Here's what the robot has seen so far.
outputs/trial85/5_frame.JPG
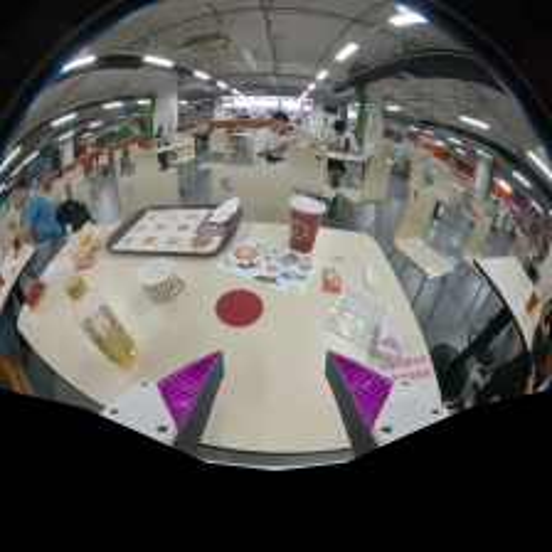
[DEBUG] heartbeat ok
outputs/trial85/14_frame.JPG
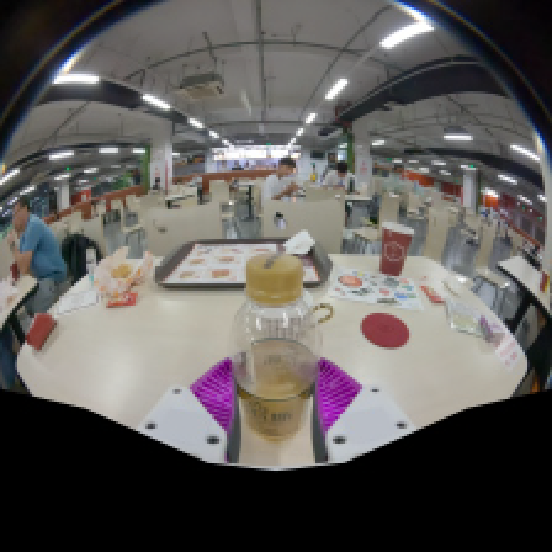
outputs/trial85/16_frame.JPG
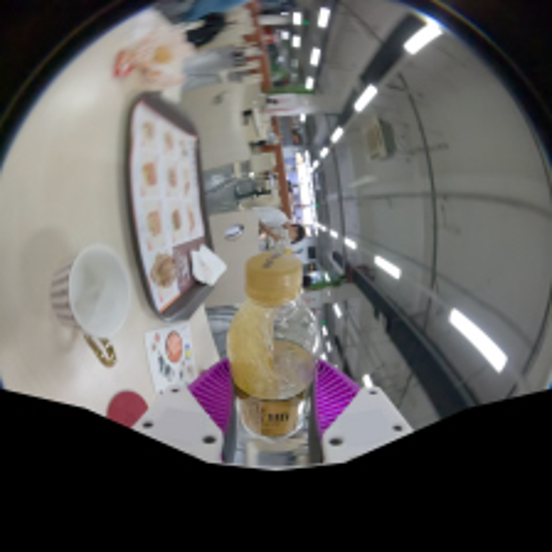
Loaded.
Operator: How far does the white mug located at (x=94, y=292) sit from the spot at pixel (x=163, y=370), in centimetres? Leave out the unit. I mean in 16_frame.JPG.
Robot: 20.4
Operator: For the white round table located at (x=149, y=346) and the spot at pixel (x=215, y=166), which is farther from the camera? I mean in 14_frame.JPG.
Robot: spot at pixel (x=215, y=166)
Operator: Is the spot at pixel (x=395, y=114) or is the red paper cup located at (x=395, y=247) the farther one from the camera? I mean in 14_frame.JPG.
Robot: spot at pixel (x=395, y=114)
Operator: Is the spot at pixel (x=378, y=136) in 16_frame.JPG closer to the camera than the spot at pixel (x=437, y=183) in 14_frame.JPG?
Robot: Yes.
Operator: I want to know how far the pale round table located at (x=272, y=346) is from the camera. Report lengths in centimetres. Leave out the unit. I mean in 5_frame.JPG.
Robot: 34.4
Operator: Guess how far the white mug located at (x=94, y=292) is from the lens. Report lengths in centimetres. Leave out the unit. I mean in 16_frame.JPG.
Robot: 13.8
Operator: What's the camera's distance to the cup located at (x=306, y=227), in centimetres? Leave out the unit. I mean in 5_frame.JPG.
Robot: 49.5
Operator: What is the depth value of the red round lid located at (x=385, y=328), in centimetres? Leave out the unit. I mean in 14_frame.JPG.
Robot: 32.5
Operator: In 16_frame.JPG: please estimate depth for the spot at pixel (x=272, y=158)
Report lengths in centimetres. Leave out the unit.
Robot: 364.1
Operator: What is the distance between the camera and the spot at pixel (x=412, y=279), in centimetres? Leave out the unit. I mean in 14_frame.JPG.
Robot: 48.5
